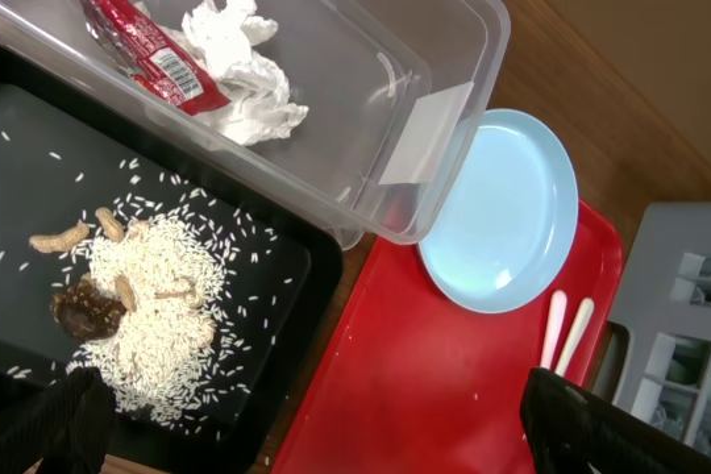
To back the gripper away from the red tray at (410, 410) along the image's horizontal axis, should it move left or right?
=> Left
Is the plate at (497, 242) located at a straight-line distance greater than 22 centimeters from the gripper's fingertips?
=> Yes
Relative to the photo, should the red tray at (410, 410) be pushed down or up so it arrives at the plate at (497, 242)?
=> Up
